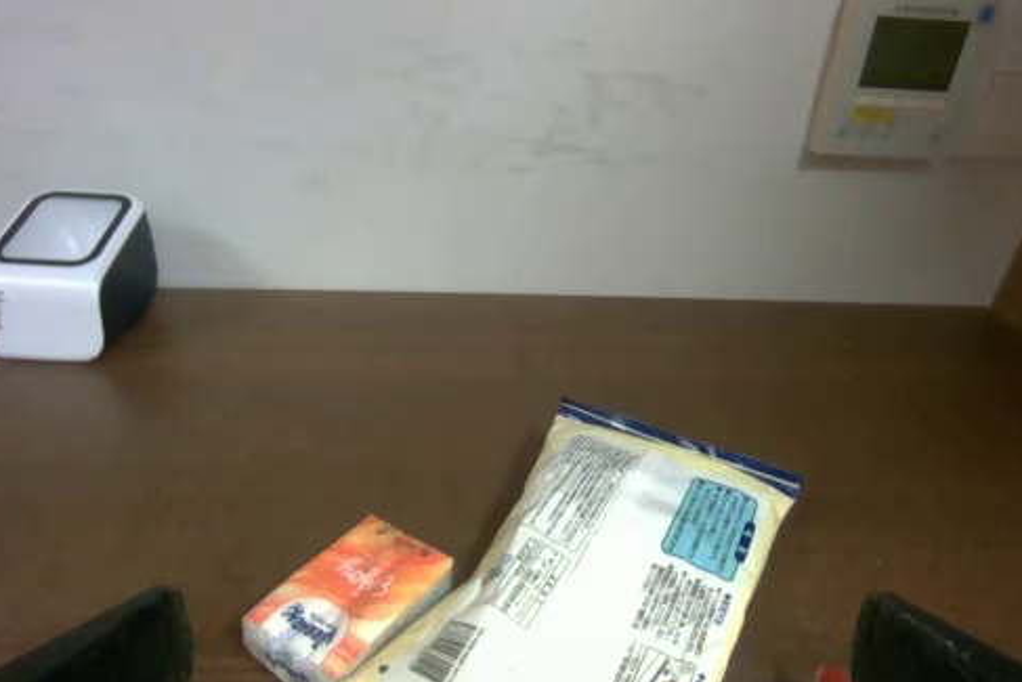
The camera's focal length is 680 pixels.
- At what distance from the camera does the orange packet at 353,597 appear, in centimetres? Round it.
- 28 centimetres.
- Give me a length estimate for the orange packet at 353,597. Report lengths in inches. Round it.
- 3 inches.
